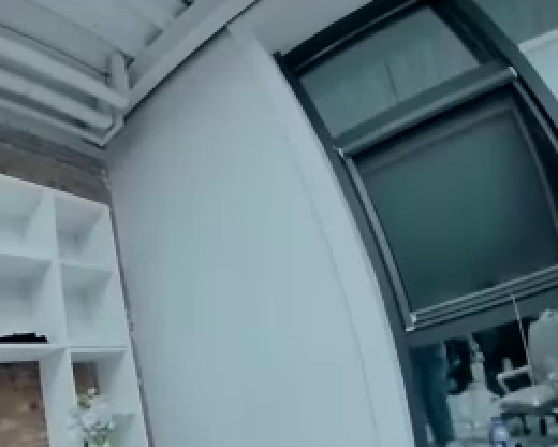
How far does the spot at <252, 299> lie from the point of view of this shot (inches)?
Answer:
49.9 inches
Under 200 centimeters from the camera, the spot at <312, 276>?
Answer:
Yes
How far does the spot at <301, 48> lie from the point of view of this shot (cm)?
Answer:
192.6 centimeters
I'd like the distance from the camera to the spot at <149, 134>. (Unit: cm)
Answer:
182.3 centimeters
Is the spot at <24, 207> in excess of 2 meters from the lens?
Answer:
No
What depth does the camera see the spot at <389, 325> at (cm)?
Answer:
111.0 centimeters
